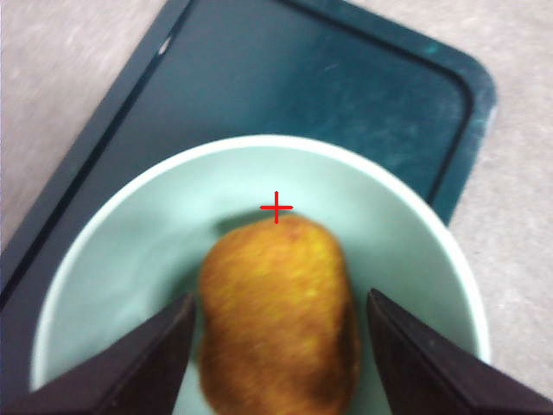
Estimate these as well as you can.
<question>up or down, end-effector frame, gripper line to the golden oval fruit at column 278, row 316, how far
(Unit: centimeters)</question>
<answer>down by 0.2cm</answer>
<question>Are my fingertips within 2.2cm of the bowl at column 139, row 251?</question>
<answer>no</answer>
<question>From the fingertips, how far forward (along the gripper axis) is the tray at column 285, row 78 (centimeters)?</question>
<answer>around 9.5cm</answer>
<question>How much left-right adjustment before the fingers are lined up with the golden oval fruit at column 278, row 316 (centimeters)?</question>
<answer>left by 0.2cm</answer>
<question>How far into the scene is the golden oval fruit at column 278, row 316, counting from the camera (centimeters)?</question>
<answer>around 12.0cm</answer>
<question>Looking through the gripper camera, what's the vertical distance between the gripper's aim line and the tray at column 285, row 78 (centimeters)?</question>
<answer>up by 6.3cm</answer>
